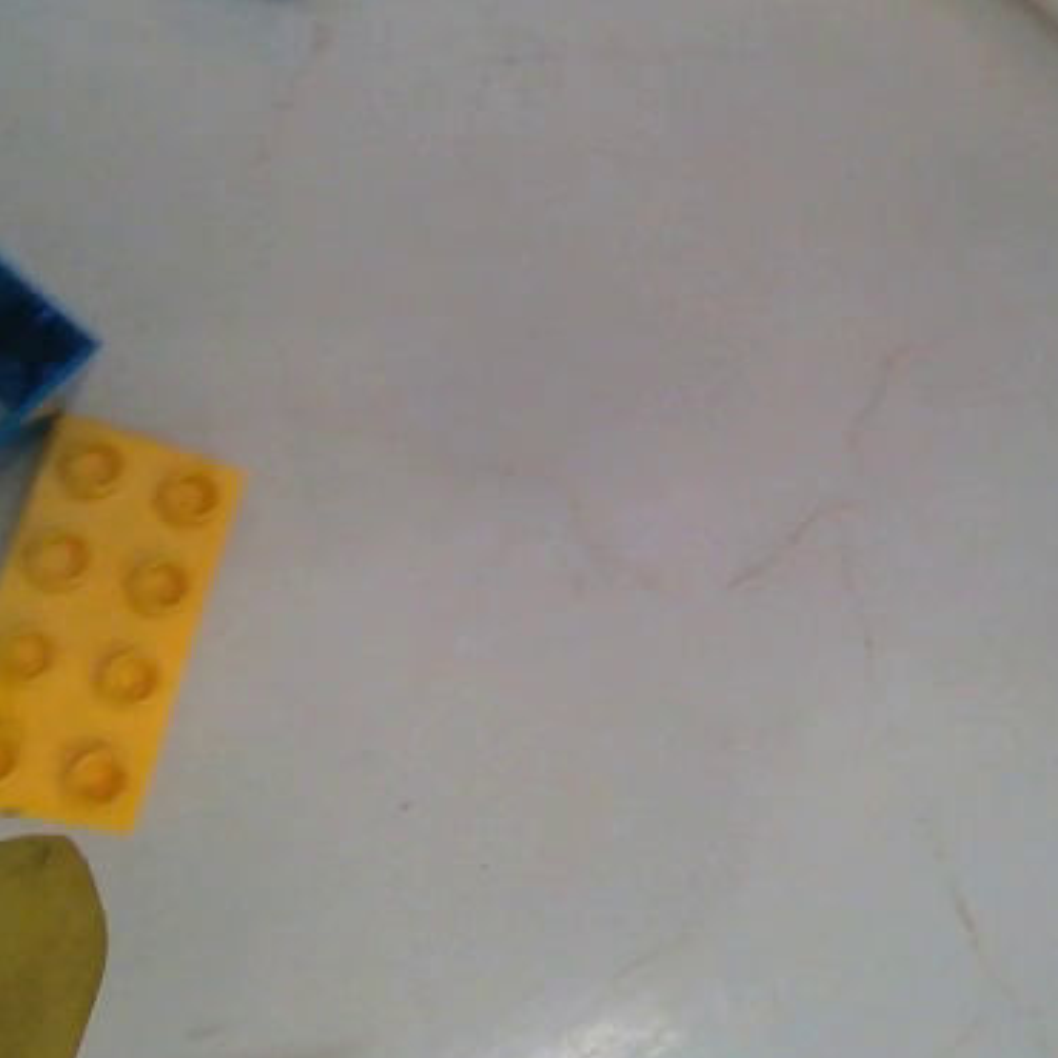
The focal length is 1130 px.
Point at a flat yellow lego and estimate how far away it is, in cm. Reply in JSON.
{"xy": [86, 620], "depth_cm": 18.1}
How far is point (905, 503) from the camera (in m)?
0.298
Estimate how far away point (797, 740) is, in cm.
26.6
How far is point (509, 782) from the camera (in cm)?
22.6
